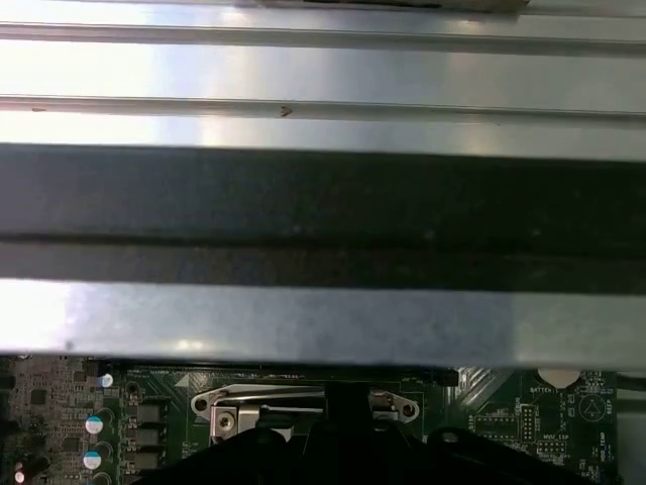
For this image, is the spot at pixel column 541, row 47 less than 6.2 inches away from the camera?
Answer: No.
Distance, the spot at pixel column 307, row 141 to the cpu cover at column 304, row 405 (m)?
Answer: About 0.13 meters apart.
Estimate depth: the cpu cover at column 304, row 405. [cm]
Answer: Around 18 centimeters.
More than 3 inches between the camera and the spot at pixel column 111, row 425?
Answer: Yes.
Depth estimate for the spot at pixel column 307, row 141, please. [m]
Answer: The depth is 0.22 meters.
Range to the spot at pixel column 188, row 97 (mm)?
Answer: I'd say 215 millimeters.
